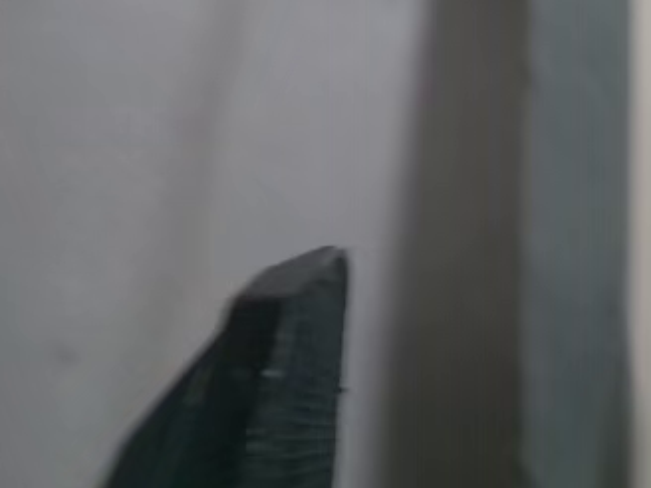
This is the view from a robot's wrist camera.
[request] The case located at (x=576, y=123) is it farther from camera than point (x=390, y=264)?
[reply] no
